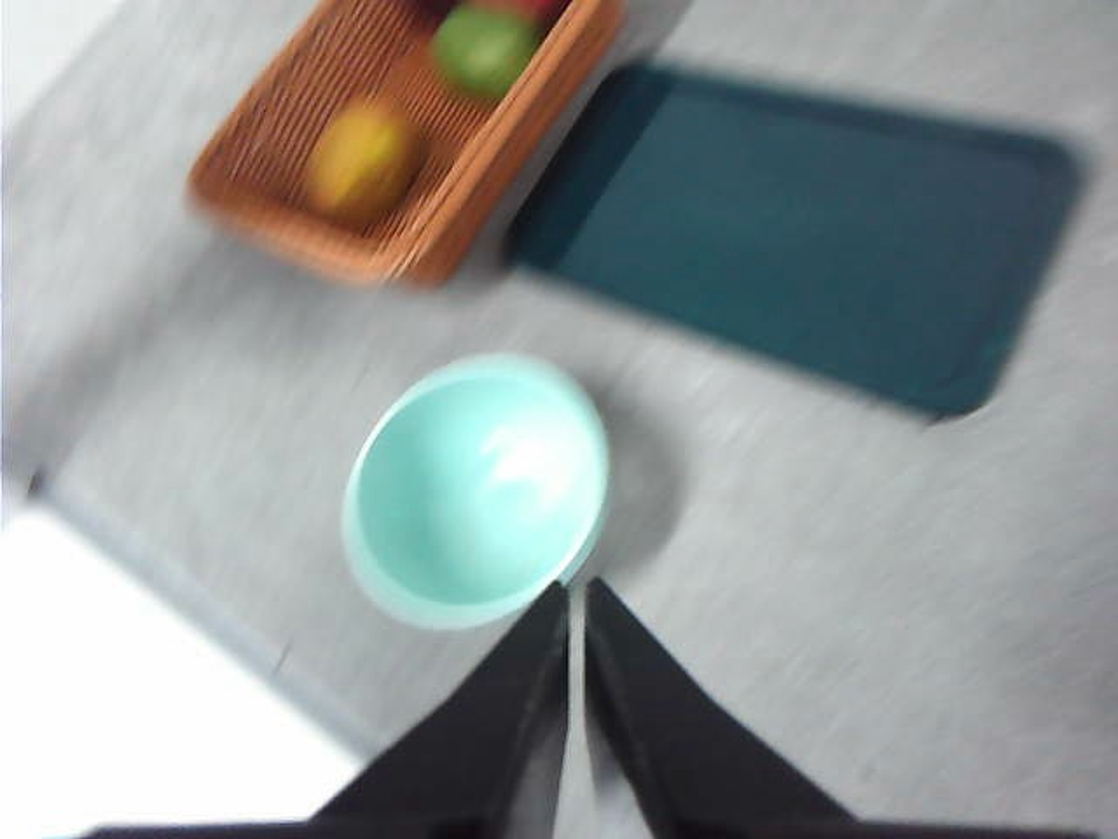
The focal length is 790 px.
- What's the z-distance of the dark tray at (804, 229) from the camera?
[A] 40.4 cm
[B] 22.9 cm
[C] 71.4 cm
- A
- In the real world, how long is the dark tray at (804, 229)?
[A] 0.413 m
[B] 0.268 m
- B
